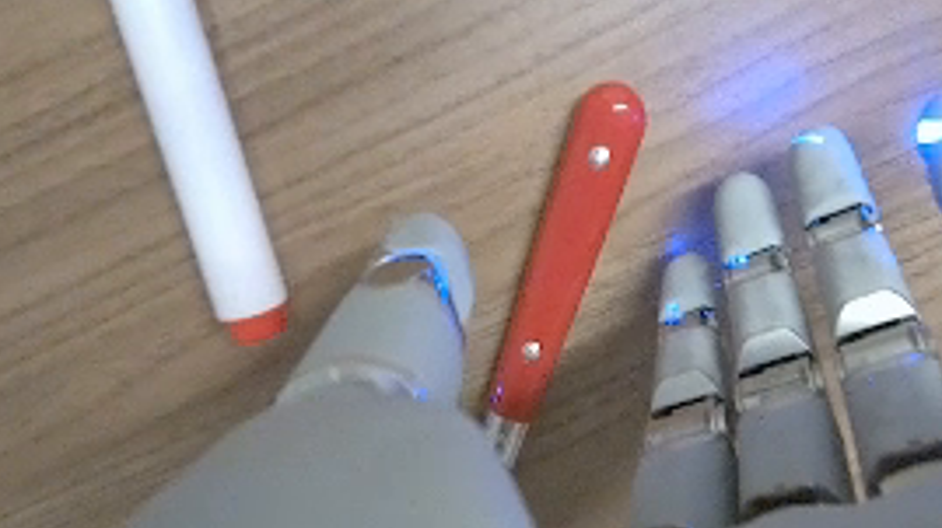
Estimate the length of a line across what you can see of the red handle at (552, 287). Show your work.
True span ≈ 8.4 cm
Edges: (510, 416), (621, 85)
Span in the image = √((621 − 510)² + (416 − 85)²) = 349 px
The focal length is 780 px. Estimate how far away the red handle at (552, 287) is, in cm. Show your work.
Depth = focal length × true span ÷ span in the image = 780 × 8.4 ÷ 349 = 18.8 cm
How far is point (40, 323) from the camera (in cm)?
19.5
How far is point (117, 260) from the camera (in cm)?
19.3
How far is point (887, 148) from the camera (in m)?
0.213
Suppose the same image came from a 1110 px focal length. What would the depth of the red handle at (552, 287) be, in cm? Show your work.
Depth = focal length × true span ÷ span in the image = 1110 × 8.4 ÷ 349 = 26.7 cm
